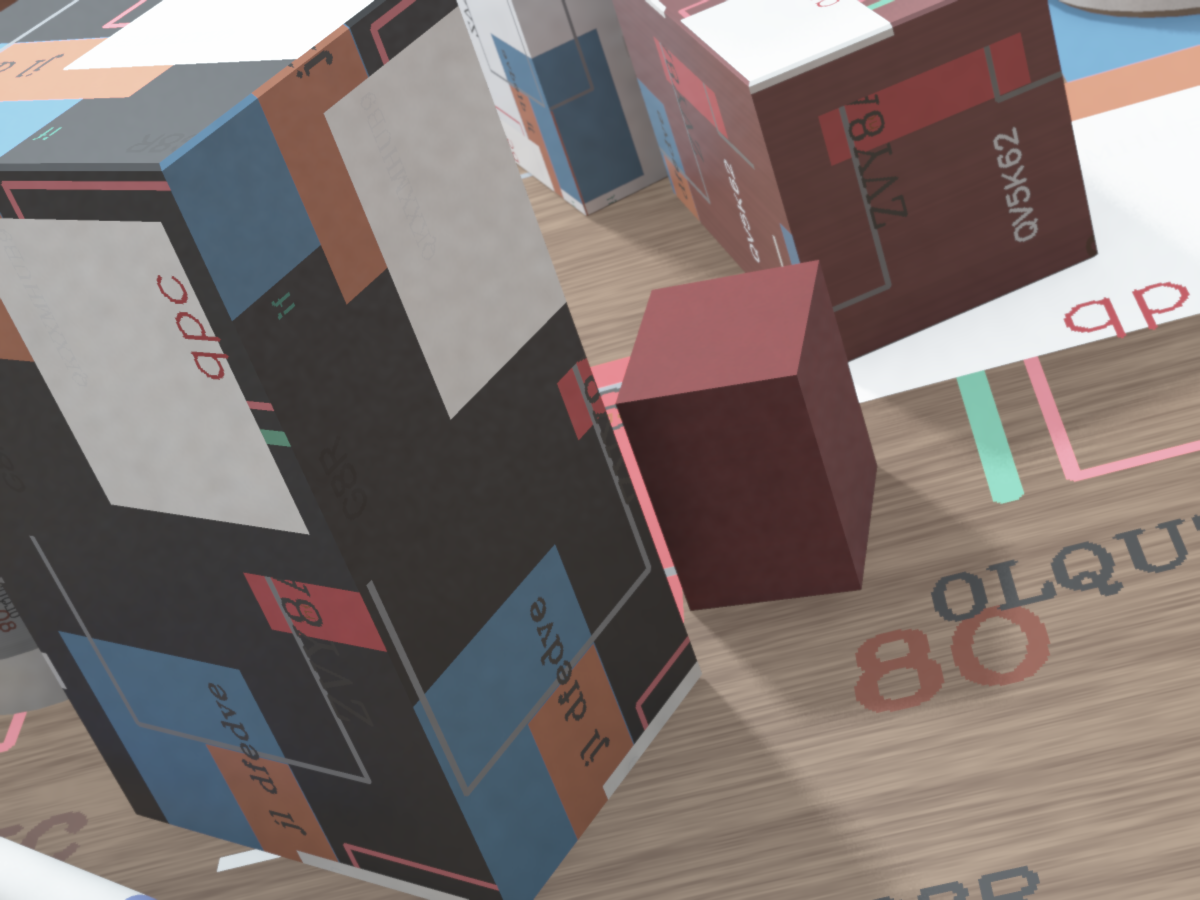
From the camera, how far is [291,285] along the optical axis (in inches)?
11.19

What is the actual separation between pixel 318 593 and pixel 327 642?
0.01 metres

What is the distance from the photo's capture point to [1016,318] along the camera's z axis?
44.9cm

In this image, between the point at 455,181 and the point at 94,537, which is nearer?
the point at 455,181

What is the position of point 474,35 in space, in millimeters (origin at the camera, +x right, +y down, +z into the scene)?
(-36, -120, 580)

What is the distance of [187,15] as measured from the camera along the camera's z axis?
0.32 metres

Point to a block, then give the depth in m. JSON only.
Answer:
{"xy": [751, 437], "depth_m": 0.369}

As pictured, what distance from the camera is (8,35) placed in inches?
13.38

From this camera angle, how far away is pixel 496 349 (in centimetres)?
32.2

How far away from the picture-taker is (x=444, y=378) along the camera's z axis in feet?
1.02

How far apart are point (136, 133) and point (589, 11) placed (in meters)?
0.28

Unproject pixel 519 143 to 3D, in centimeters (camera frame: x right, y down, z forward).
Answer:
(-2.4, -9.1, 59.2)

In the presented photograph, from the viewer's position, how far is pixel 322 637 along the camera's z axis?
0.32 m

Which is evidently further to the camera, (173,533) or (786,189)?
(786,189)

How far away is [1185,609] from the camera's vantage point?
35.3 cm

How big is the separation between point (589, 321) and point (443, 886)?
0.20 metres

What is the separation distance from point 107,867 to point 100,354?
0.426 ft

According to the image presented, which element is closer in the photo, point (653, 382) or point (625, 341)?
point (653, 382)
